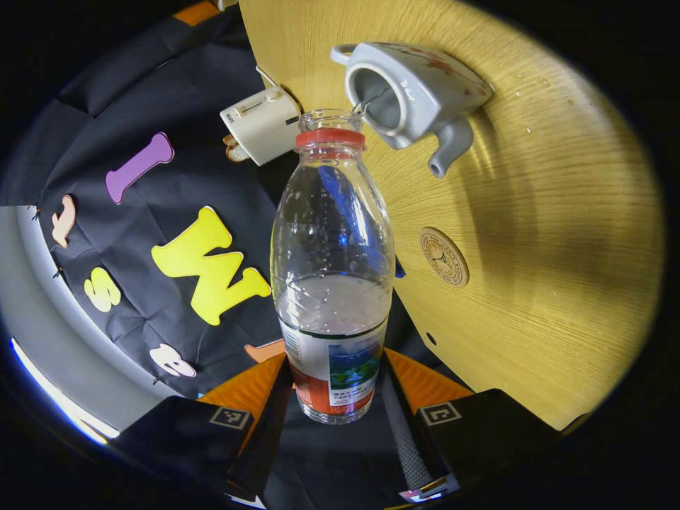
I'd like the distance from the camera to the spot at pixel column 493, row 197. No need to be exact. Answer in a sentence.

Relative to the camera, the spot at pixel column 493, row 197 sits at a depth of 0.16 meters.

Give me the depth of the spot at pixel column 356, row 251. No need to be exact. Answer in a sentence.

The depth of the spot at pixel column 356, row 251 is 0.09 meters.

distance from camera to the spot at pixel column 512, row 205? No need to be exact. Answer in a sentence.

In this image, the depth of the spot at pixel column 512, row 205 is roughly 0.14 meters.

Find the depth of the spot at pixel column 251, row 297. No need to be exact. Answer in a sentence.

The spot at pixel column 251, row 297 is at a depth of 0.69 meters.

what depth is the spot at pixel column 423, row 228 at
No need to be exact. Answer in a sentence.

The camera sees the spot at pixel column 423, row 228 at a depth of 0.31 meters.

